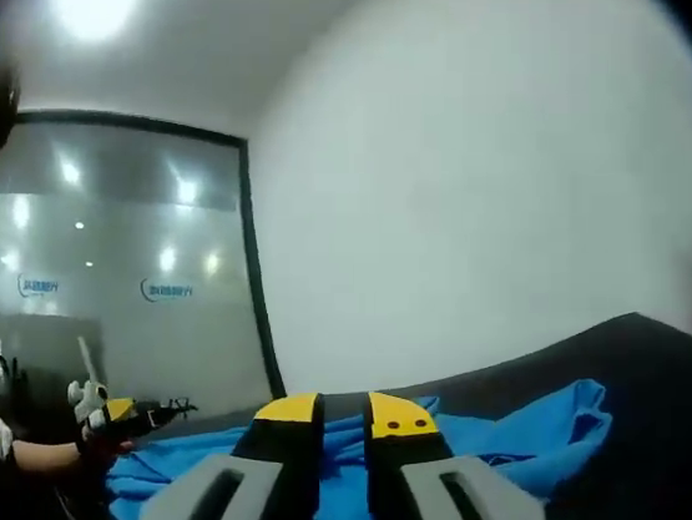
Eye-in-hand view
Let me know the depth of point [215, 274]. (in inches) Digits only. -> 44.0
Seen from the camera, which is farther off, point [168, 361] or point [490, 260]? -> point [168, 361]
Please tell me the depth of point [357, 168] as seen from the camera. (in inches) Digits only. -> 31.8
